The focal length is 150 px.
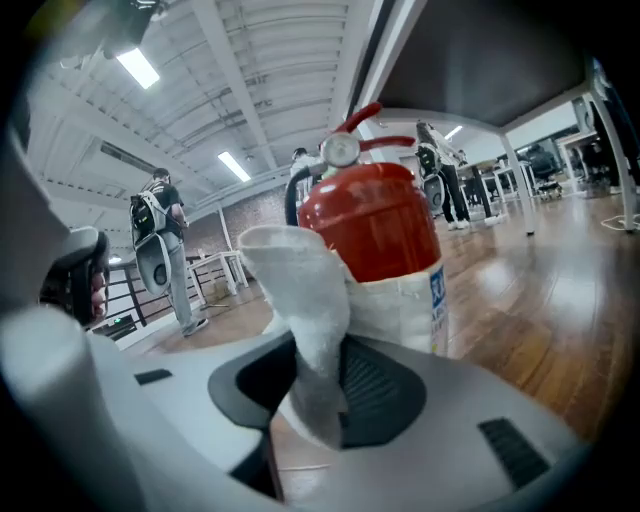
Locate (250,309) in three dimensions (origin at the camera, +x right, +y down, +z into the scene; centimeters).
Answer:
(-62.3, 50.6, 125.3)

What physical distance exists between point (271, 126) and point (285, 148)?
34.15 inches

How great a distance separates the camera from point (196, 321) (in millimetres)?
1031

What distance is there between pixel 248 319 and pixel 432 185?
7.769ft

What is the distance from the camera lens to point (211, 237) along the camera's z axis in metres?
3.942

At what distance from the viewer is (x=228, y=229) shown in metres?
3.971

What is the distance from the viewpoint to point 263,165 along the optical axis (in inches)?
143.99

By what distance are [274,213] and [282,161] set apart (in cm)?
149.1

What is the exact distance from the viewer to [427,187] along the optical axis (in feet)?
5.129

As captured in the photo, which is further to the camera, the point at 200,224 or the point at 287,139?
the point at 200,224

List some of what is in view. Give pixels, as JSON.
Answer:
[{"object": "fire extinguisher", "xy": [375, 225]}, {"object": "wooden floor", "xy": [560, 301]}, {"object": "cloth", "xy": [301, 291]}]

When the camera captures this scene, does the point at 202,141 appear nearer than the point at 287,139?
Yes

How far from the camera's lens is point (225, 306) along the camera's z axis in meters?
1.641

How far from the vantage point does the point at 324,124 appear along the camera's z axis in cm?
277.1

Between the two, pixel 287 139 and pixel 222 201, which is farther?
pixel 222 201

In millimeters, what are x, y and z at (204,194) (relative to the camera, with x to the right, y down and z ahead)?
(-3264, -1683, 3526)

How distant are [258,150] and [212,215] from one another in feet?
7.781

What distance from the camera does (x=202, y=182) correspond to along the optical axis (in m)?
2.982
